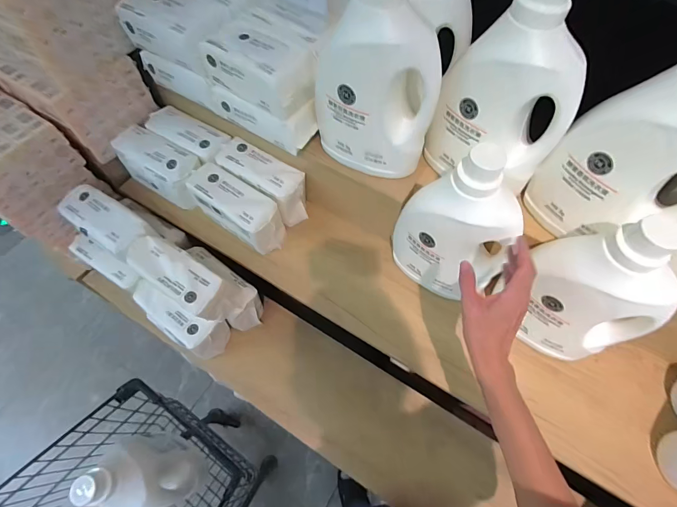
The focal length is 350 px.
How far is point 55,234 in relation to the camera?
75.0 cm

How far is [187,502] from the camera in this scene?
0.872 metres

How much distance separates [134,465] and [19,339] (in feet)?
3.878

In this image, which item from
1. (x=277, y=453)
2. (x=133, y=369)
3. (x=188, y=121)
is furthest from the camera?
(x=133, y=369)

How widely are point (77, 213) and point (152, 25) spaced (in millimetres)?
377

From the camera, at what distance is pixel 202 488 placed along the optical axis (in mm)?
871

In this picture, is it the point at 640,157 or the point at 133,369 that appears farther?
the point at 133,369

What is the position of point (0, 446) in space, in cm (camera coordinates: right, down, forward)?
(-123.7, 70.6, 131.9)

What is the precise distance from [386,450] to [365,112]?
62.5cm

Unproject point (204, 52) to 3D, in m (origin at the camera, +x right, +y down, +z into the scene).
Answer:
(-0.225, -0.340, 0.597)

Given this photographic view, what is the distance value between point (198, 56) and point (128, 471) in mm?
765

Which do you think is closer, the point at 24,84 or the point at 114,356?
the point at 24,84

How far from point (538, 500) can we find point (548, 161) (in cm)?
44.1

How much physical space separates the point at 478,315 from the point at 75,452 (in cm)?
83.9

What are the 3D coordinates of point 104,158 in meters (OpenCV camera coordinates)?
(-0.493, -0.200, 0.751)

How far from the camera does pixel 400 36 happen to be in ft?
1.503

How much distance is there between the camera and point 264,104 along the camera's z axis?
59.0cm

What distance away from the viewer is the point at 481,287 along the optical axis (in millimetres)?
627

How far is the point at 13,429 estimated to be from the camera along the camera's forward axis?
1.339 metres

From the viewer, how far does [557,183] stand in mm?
531

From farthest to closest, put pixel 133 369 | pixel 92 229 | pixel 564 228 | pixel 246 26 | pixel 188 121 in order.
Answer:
pixel 133 369 > pixel 188 121 > pixel 92 229 > pixel 246 26 > pixel 564 228

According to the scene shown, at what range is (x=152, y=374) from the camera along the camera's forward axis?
1.368 meters
